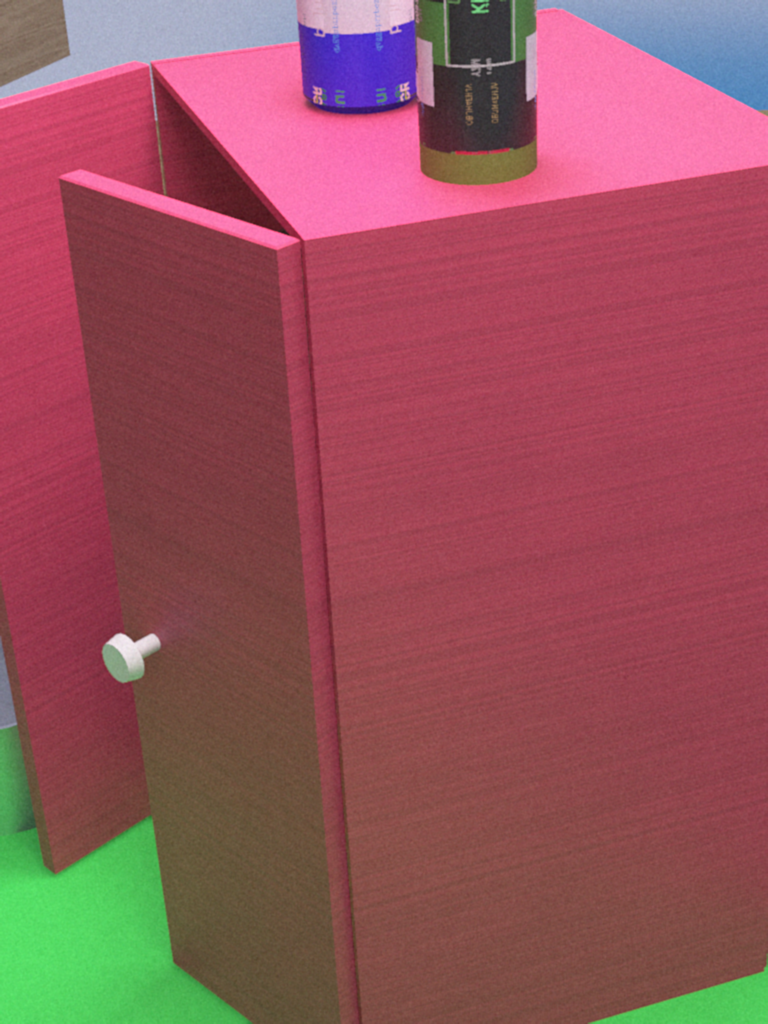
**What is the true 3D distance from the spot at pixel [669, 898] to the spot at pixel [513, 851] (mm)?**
122 mm

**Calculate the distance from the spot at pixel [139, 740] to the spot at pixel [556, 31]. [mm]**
563 mm

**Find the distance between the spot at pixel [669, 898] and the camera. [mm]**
1037 mm

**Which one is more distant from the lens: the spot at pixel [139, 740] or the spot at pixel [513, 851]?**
the spot at pixel [139, 740]

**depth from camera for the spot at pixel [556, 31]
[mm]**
1062 mm

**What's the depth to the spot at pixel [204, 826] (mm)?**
1019 mm

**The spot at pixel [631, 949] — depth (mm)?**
1047 mm

